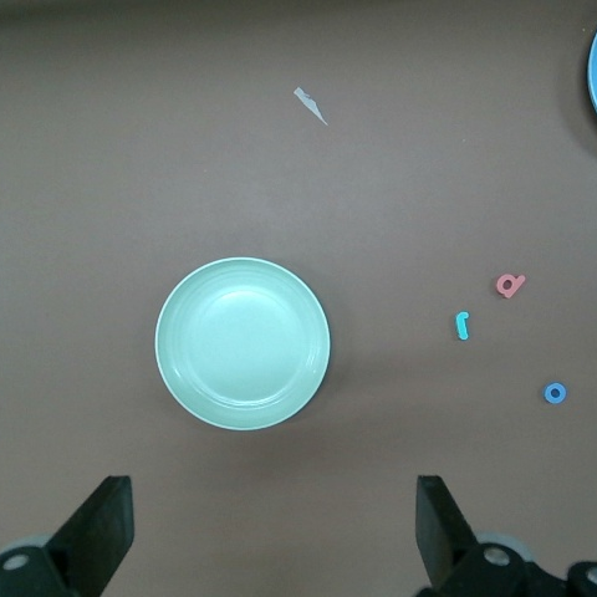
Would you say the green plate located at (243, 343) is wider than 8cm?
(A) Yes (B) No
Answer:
A
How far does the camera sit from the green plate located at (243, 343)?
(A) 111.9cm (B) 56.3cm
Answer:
B
